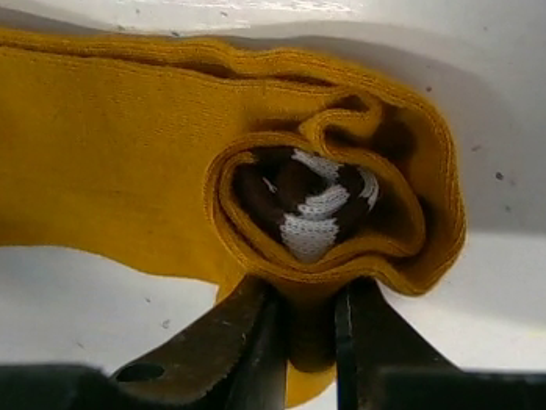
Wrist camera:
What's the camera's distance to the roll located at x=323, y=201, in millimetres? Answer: About 123 mm
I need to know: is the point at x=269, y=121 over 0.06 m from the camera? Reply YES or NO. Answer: YES
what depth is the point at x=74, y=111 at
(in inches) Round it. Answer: About 6 in
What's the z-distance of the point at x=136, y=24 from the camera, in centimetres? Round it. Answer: About 13 cm
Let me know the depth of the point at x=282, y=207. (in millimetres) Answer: About 125 mm
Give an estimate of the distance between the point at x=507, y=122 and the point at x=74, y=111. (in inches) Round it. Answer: About 4 in
